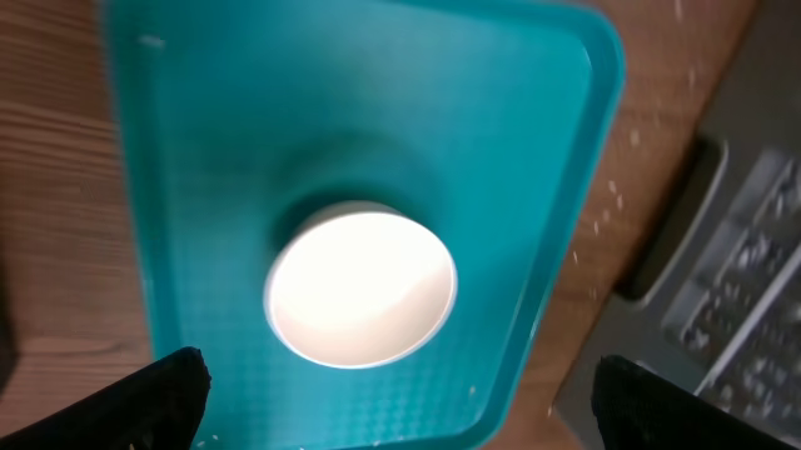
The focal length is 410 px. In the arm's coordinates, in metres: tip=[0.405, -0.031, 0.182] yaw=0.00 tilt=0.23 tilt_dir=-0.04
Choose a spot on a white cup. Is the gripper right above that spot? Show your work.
White cup: at (359, 286)
Going straight down, the gripper lands at: (332, 147)
Offset right in the image ≈ 0.009 m
Offset up in the image ≈ -0.081 m
Image right, in the arm's axes = (cos(yaw), sin(yaw)) = (cos(0.00), sin(0.00)) = (1.000, 0.000)
Image up, in the arm's axes = (-sin(yaw), cos(yaw)) = (0.000, 1.000)
Move = offset right × image right + offset up × image up = 0.009 × (1.000, 0.000) + (-0.081) × (0.000, 1.000) = (0.009, -0.081) m
New position = tip + move = (0.405, -0.031) + (0.009, -0.081) = (0.414, -0.112) m
Length of the move = √(0.009² + (-0.081)²) = 0.081 m
Lined up (within 0.02 m)? 0.081 ≥ 0.02, so no
